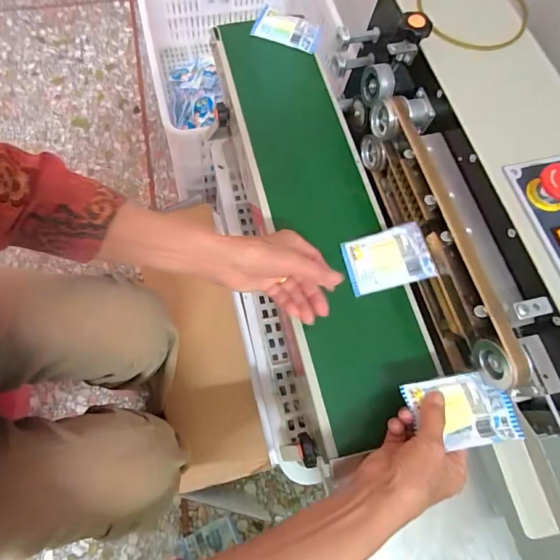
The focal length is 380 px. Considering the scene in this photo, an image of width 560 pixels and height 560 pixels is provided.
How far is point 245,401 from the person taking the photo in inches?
22.26

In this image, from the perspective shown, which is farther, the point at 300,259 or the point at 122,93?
the point at 122,93

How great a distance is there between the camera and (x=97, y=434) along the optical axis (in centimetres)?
34.0

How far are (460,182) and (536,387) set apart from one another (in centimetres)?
21.1

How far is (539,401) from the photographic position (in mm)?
425

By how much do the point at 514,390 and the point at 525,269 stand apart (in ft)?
0.387

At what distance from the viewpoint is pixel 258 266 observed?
36.6 centimetres

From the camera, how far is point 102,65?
106.2 centimetres

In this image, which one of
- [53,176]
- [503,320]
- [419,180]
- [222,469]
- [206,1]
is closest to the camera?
[53,176]

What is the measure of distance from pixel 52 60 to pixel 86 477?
1.222 metres

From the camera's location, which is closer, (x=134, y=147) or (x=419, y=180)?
(x=419, y=180)

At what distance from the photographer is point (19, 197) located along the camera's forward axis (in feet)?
0.978

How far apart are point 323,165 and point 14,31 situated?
1.133 metres

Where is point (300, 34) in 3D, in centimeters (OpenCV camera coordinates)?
(2.9, -38.6, 58.4)

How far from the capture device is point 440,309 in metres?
0.475

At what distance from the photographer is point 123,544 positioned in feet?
2.401

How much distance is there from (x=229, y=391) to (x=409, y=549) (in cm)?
27.2

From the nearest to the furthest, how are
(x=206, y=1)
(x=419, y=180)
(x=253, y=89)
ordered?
1. (x=419, y=180)
2. (x=253, y=89)
3. (x=206, y=1)

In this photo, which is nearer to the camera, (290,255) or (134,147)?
(290,255)

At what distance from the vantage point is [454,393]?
40.9 cm

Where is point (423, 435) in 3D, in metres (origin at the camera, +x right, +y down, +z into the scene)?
(0.124, 0.136, 0.369)

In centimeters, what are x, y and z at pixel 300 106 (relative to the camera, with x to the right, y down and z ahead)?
(2.9, -28.1, 61.0)

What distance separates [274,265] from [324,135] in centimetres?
33.5
